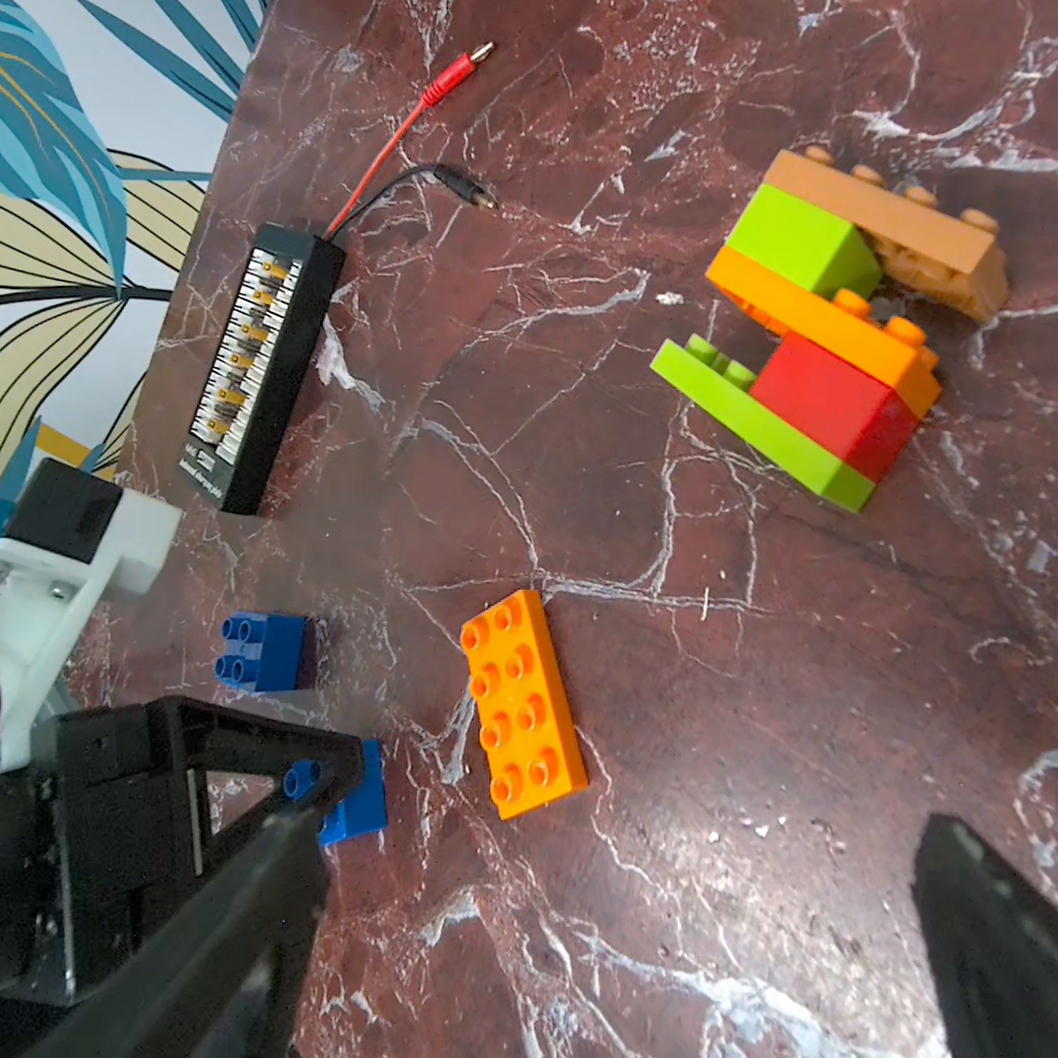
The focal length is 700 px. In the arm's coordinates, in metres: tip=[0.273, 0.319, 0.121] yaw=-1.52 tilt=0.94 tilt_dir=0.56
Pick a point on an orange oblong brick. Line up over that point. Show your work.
Orange oblong brick: pixel (887, 350)
Going straight down, the gripper lands at: (850, 779)
Error right in the image ≈ 0.028 m
Error up in the image ≈ 0.093 m
Image right, in the arm's axes = (cos(yaw), sin(yaw)) = (cos(-1.52), sin(-1.52)) = (0.051, -0.999)
Image up, in the arm's axes = (-sin(yaw), cos(yaw)) = (0.999, 0.051)
Move = error right × image right + error up × image up = 0.028 × (0.051, -0.999) + 0.093 × (0.999, 0.051) = (0.094, -0.023) m
New position = tip + move = (0.273, 0.319) + (0.094, -0.023) = (0.367, 0.296) m
Length of the move = √(0.094² + (-0.023)²) = 0.097 m
Lined up before the move (within 0.02 m)? 0.097 ≥ 0.02, so no
